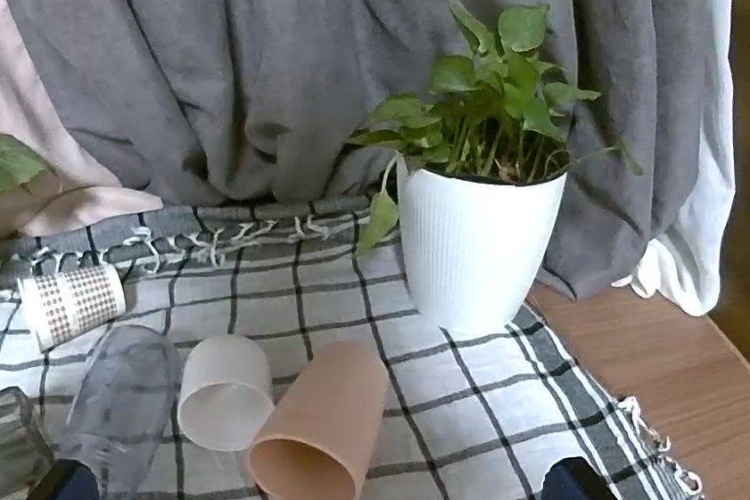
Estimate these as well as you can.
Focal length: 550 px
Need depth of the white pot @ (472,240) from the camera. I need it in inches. 16.0 in.
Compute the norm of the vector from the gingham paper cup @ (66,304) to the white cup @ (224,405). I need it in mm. 201 mm.
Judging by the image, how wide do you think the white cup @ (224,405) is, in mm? 63 mm.
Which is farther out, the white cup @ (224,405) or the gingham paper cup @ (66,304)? The gingham paper cup.
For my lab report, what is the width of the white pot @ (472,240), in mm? 119 mm.
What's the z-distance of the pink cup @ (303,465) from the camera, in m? 0.362 m.
